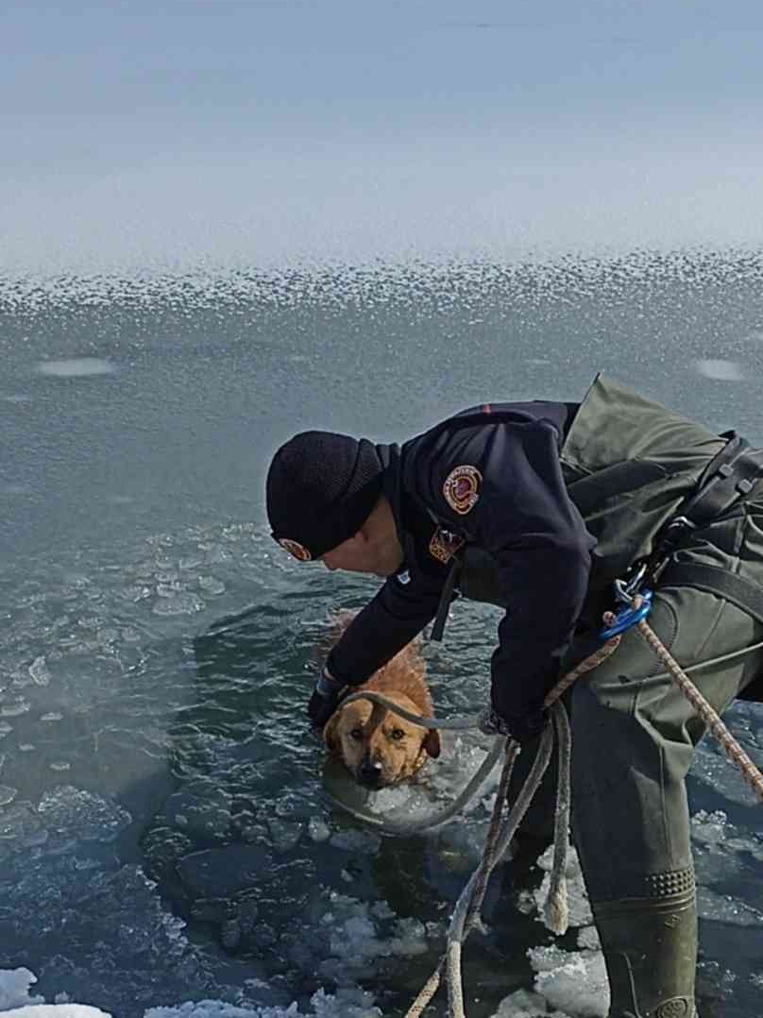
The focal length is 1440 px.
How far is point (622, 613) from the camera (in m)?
2.53
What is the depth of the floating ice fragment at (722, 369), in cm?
625.8
